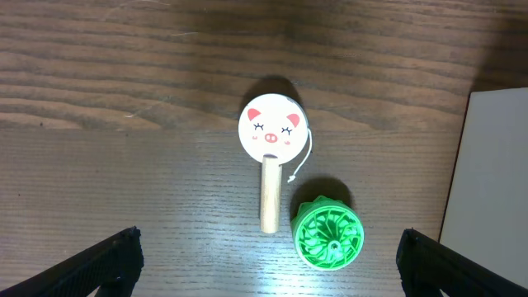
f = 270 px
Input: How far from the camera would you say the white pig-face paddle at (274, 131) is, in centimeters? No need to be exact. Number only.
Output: 19
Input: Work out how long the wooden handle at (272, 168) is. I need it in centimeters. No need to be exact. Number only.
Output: 6
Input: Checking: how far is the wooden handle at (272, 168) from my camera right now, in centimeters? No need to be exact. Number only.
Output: 19
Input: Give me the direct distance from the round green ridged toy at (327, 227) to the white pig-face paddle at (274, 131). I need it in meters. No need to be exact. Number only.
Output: 0.08
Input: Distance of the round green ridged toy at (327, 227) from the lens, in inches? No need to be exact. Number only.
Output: 7
